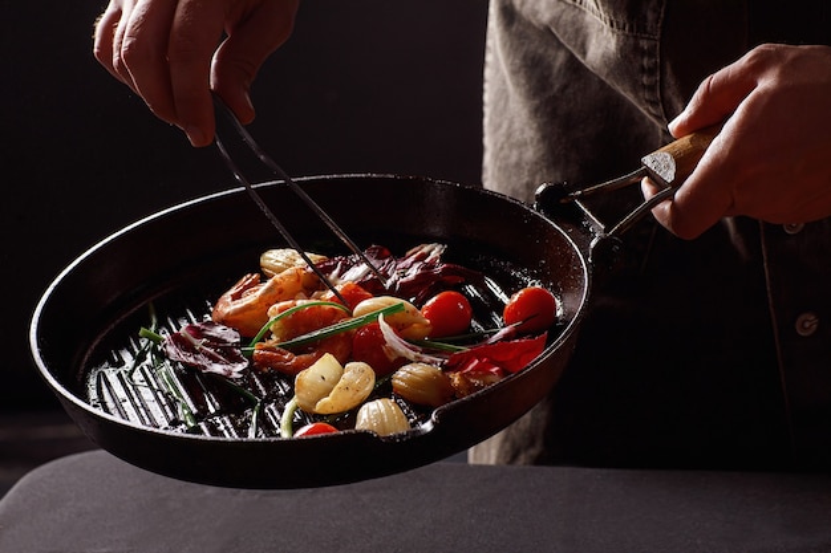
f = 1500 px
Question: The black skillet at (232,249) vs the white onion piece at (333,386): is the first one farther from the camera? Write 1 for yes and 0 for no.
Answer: 1

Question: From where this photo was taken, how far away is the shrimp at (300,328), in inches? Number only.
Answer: 30.2

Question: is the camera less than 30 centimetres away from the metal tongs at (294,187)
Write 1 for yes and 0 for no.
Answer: 0

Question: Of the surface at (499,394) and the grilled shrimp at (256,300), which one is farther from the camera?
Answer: grilled shrimp at (256,300)

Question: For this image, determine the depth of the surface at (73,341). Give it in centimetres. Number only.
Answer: 78.3

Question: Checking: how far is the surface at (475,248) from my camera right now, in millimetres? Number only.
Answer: 842

